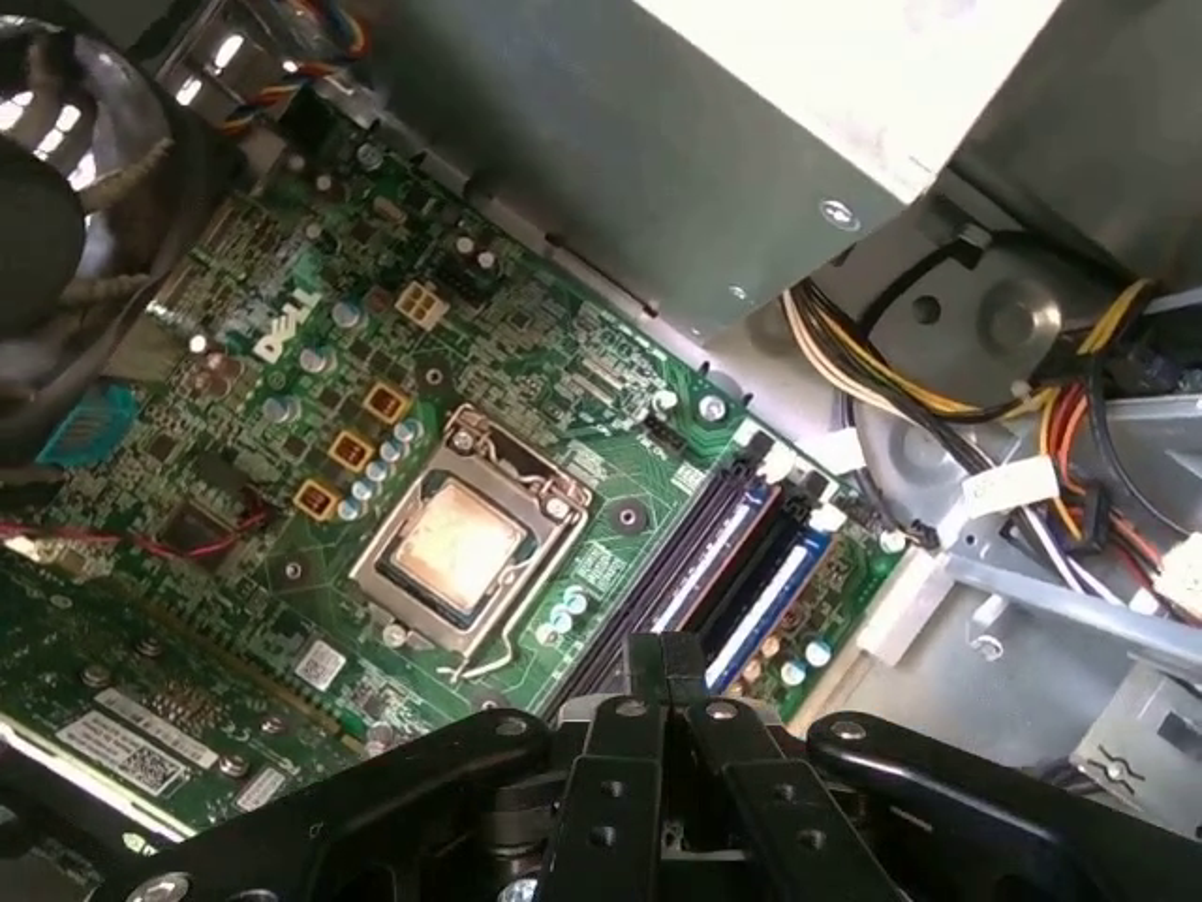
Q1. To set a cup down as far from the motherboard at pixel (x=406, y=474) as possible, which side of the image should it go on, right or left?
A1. Right

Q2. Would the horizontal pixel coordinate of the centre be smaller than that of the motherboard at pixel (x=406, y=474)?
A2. No

